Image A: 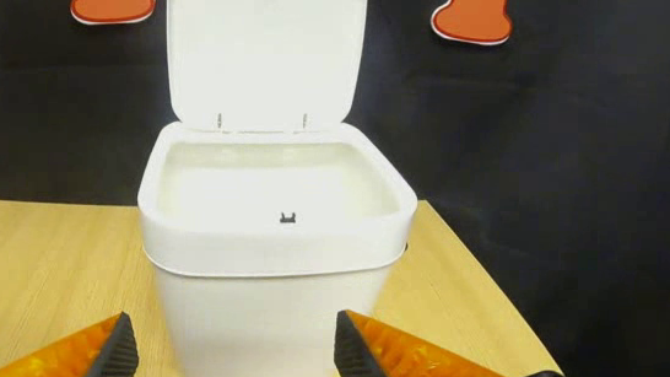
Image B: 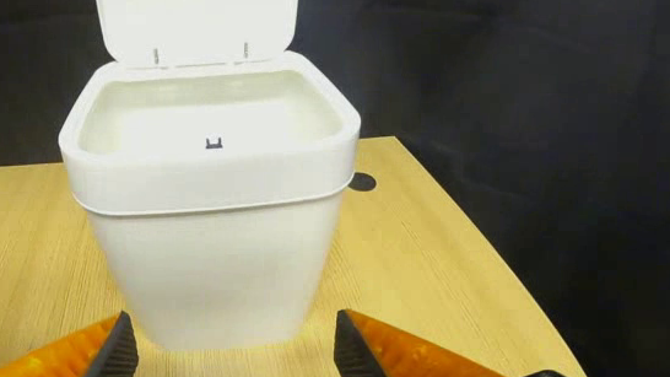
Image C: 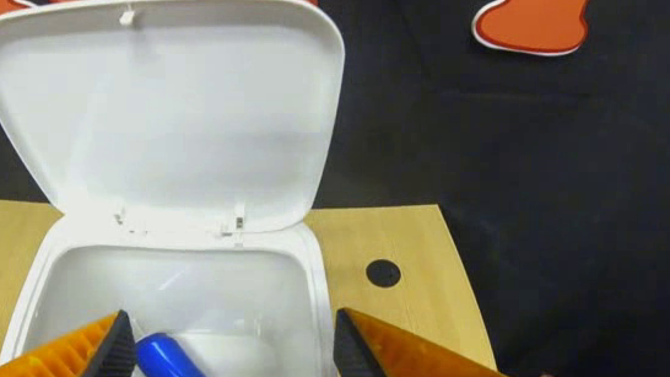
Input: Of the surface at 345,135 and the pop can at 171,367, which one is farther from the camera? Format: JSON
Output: {"answer": "surface at 345,135"}
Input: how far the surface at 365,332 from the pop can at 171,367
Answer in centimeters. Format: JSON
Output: {"answer_cm": 27.9}
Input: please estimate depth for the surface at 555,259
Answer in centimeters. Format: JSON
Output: {"answer_cm": 58.5}
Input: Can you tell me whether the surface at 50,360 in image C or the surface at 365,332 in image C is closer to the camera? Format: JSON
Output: {"answer": "surface at 50,360 in image C"}
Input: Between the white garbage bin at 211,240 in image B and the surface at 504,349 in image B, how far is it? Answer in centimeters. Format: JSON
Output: {"answer_cm": 39.3}
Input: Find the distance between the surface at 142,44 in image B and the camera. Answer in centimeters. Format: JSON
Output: {"answer_cm": 31.8}
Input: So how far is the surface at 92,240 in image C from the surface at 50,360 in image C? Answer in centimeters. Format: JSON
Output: {"answer_cm": 18.4}
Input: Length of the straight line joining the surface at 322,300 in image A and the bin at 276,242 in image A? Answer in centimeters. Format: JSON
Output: {"answer_cm": 7.6}
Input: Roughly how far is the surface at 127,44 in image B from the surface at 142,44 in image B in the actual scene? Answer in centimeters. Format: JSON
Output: {"answer_cm": 1.6}
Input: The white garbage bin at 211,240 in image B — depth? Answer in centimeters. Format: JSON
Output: {"answer_cm": 25.4}
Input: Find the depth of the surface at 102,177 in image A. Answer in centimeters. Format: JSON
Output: {"answer_cm": 57.4}
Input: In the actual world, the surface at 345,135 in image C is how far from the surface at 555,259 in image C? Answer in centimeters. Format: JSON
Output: {"answer_cm": 44.5}
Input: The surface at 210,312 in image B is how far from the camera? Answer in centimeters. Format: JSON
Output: {"answer_cm": 32.5}
